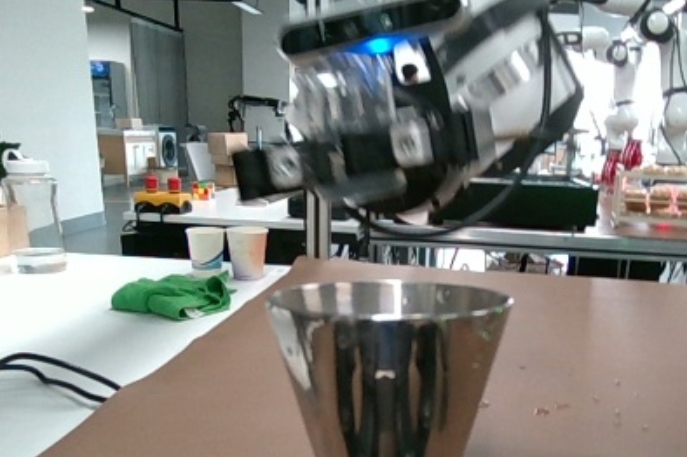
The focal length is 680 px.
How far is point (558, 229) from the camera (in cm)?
194.7
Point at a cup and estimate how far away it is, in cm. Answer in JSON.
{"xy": [244, 239], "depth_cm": 120.7}
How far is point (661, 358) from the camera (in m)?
0.860
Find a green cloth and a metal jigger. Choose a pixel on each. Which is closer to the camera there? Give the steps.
Green cloth: at (178, 299), depth ~ 98.1 cm
Metal jigger: at (387, 360), depth ~ 11.3 cm
Compare the depths: 11.3 < 98.1
Closer to the camera: metal jigger
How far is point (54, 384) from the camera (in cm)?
70.9
